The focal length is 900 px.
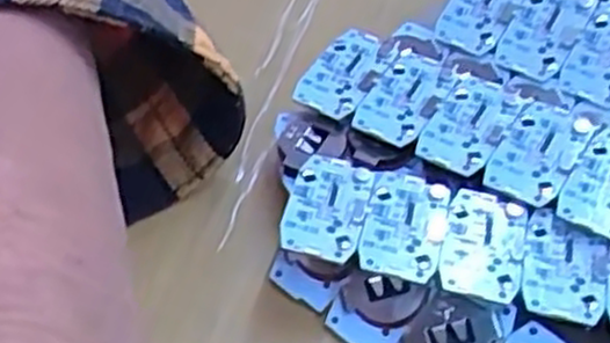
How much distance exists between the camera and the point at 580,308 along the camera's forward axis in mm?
196

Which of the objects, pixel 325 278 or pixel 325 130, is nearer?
pixel 325 278

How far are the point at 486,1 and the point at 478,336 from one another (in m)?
0.098

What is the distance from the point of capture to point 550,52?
9.52 inches

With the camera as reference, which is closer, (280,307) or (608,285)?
(608,285)

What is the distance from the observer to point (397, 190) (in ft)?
0.704

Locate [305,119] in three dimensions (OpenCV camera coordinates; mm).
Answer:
(0, -13, 237)

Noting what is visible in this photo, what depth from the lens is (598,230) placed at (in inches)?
8.14

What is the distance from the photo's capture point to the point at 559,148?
0.723ft

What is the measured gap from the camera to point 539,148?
0.724ft

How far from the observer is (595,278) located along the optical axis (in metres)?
0.202

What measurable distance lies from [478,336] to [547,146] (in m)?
0.051

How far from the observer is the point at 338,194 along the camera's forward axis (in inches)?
8.35

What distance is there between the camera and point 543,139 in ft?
0.730

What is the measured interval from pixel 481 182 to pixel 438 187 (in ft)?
0.034

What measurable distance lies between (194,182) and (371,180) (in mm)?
48

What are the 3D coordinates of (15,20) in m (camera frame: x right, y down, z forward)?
(-0.055, -0.029, 0.170)

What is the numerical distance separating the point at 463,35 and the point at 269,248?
3.16 inches

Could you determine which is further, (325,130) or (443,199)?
(325,130)

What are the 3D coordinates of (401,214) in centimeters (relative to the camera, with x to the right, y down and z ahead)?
(2.2, 1.0, 21.0)
